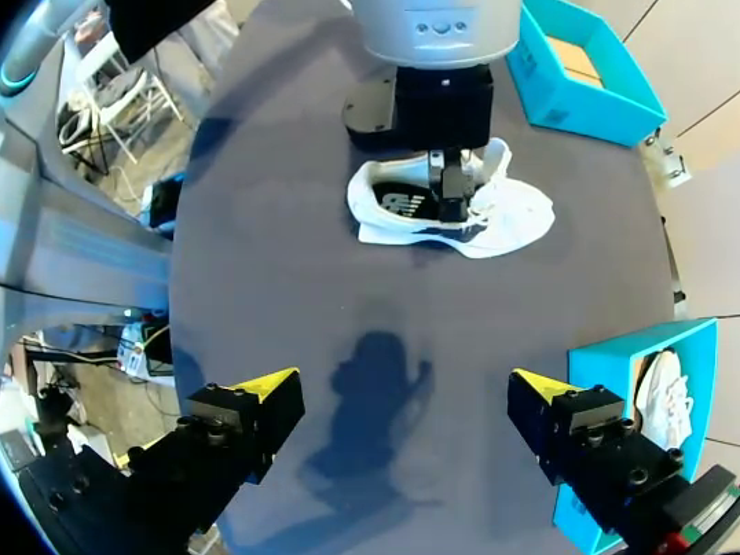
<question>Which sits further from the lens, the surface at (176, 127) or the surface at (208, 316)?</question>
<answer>The surface at (176, 127).</answer>
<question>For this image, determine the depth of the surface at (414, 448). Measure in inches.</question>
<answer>14.2 in.</answer>
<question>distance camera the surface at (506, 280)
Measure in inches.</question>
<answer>15.2 in.</answer>
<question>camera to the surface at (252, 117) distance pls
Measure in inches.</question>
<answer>17.6 in.</answer>
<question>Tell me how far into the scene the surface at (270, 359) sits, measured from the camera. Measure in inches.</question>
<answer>15.3 in.</answer>
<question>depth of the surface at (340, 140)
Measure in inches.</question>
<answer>16.9 in.</answer>
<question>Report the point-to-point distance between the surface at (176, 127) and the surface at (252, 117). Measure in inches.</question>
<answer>57.6 in.</answer>
